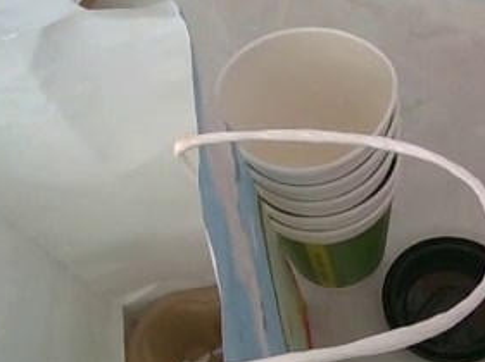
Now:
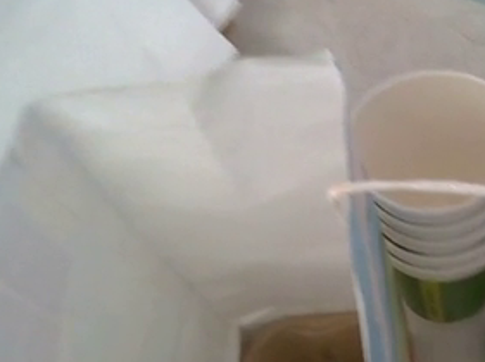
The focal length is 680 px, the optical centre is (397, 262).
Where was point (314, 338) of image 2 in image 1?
[204, 312]
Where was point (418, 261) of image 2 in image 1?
[301, 224]
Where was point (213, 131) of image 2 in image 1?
[58, 93]
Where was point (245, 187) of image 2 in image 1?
[104, 153]
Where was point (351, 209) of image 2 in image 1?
[200, 162]
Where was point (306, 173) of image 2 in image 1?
[168, 135]
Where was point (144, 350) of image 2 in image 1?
[8, 334]
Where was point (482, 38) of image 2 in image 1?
out of view
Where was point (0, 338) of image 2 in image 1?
out of view
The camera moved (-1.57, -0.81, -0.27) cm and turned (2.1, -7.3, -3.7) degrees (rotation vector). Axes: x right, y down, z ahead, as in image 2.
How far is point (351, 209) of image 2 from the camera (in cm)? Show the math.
Same point in image 1: (200, 162)
Lens distortion: small
With the camera's turn undone = (200, 162) rotated by (-2.1, 7.3, 3.7) degrees = (297, 180)
Shift in x = 297 − 351 = -54 px
Pixels from centre = 297 − 397 = -100 px
Depth = (focal length × move right − pixels from centre × move ahead) ÷ shift = (680 × (-1.57) − (-100) × (-0.27)) ÷ (-54) = (-1067.6 − 27) ÷ (-54) = -1094.6 ÷ (-54) = 20.3 cm
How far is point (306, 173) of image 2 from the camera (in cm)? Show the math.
Same point in image 1: (168, 135)
Lens distortion: small
With the camera's turn undone = (168, 135) rotated by (-2.1, 7.3, 3.7) degrees = (269, 153)
Shift in x = 269 − 306 = -37 px
Pixels from centre = 269 − 397 = -128 px
Depth = (focal length × move right − pixels from centre × move ahead) ÷ shift = (680 × (-1.57) − (-128) × (-0.27)) ÷ (-37) = (-1067.6 − 34.56) ÷ (-37) = -1102.16 ÷ (-37) = 29.8 cm
